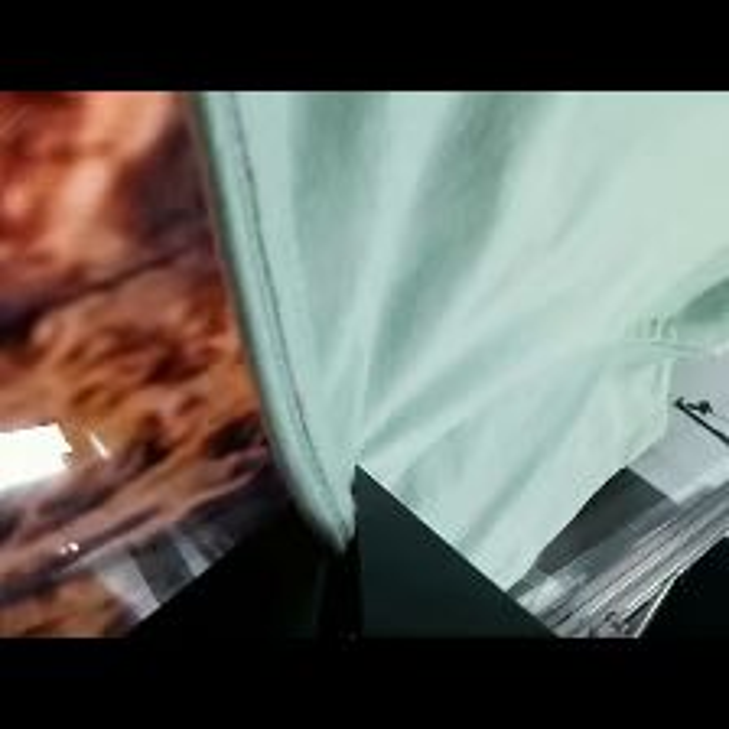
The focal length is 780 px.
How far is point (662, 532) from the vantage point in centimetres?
61.6

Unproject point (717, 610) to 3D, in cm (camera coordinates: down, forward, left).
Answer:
(18.4, 61.6, -29.8)

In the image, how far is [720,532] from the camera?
0.656 m

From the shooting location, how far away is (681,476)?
54.2 cm

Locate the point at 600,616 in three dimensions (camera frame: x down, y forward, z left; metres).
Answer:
(0.164, 0.534, -0.178)

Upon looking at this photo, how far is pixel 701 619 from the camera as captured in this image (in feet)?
2.044

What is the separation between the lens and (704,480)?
0.569m

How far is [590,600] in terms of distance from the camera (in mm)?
546

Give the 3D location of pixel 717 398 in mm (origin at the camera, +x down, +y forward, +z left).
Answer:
(14, 508, -246)

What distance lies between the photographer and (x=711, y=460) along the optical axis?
562 millimetres

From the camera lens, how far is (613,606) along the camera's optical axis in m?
0.547

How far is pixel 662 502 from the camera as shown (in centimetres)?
53.4
